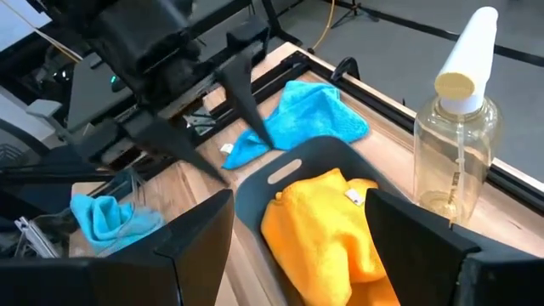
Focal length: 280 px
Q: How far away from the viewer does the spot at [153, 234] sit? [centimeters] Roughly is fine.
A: 7
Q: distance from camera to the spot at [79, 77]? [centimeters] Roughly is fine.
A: 118
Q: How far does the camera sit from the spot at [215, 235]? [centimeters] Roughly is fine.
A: 8
